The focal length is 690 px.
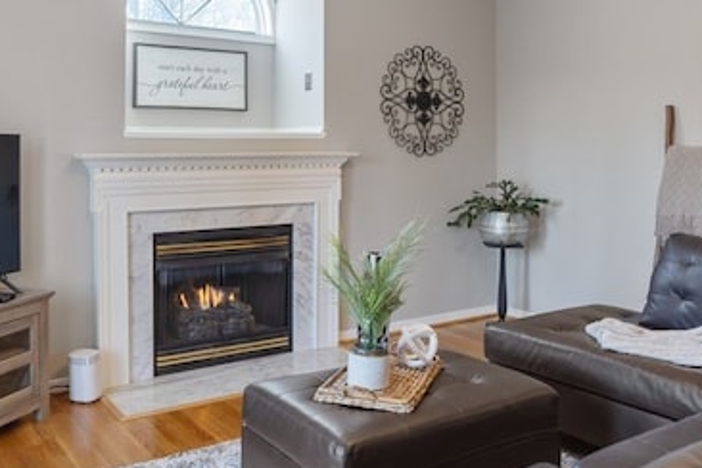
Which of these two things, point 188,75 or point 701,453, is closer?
point 701,453

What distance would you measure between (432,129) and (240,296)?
1833 mm

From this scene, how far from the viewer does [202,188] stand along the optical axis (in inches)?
157

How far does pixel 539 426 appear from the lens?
8.10 feet

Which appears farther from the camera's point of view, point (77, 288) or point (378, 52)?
point (378, 52)

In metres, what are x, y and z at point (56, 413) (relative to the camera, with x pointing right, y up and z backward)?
(-1.45, -0.87, -3.42)

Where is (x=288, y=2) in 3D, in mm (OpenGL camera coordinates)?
(-436, 1618, -4683)

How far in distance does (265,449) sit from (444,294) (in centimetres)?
300

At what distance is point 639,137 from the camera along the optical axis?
4421 mm

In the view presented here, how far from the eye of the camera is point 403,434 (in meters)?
2.14

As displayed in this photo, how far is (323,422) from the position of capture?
7.09 feet

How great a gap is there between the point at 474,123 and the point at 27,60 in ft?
10.4

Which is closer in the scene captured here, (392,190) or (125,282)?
(125,282)

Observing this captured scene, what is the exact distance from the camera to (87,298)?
3743 millimetres

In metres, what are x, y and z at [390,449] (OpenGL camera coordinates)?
(0.11, -0.62, -2.11)

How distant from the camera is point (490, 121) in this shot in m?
5.31

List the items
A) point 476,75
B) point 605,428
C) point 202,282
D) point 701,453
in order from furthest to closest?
1. point 476,75
2. point 202,282
3. point 605,428
4. point 701,453

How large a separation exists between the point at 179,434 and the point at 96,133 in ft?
5.38

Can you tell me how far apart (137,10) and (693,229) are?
3624 millimetres

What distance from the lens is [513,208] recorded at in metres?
4.87

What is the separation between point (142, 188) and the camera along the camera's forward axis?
3755 millimetres

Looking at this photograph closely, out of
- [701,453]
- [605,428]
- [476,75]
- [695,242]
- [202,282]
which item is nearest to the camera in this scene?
[701,453]

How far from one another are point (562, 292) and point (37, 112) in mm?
3617
